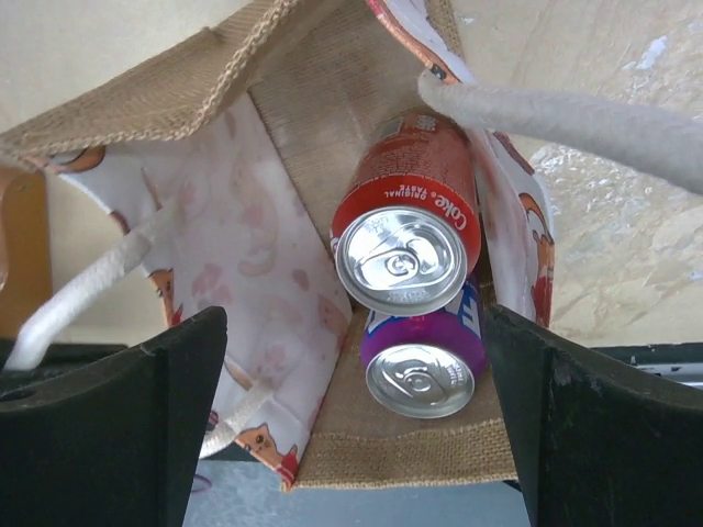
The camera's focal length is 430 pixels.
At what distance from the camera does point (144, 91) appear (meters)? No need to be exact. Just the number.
0.17
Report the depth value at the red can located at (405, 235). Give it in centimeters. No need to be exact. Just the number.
17
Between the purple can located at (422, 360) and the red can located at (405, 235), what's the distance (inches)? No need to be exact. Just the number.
3
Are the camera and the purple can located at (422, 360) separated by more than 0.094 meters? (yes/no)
yes
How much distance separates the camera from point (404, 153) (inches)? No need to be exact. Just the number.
7
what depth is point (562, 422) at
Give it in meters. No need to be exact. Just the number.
0.09
